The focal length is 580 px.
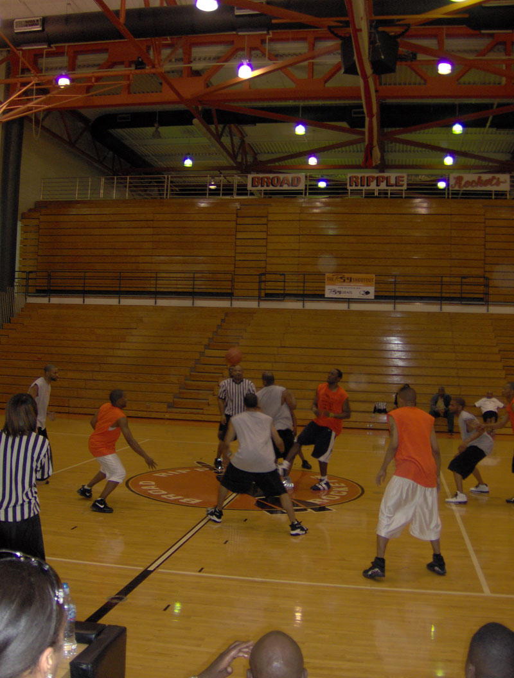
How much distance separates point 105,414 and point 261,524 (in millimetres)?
2169

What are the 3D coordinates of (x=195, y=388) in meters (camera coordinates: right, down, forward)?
(-1.74, 1.41, 16.41)

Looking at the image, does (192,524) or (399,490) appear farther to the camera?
(192,524)

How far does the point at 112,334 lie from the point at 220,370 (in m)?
4.09

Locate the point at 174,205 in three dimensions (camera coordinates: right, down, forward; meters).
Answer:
(-3.11, -5.02, 21.81)

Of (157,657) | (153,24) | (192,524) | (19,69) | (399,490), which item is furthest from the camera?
(19,69)

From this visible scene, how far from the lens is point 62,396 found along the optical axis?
1667 cm

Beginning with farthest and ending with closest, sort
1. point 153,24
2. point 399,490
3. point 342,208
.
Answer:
point 342,208
point 153,24
point 399,490

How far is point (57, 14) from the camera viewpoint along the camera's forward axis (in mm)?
16219

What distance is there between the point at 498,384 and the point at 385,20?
9497 mm

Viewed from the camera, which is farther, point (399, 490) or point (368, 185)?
point (368, 185)

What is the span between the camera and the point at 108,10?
461 inches

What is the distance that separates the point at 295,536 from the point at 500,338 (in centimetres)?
1353

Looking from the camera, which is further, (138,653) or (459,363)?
(459,363)

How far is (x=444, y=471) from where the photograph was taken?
401 inches

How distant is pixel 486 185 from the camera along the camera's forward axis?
20.5m

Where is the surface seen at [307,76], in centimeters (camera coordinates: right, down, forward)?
(155, -808, 1777)

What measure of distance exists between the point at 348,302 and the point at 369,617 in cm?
1579

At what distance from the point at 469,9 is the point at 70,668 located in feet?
50.0

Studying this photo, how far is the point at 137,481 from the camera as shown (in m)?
8.34

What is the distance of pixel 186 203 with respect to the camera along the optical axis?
21.8 m

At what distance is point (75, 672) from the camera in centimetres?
179

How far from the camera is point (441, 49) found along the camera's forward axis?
1478cm
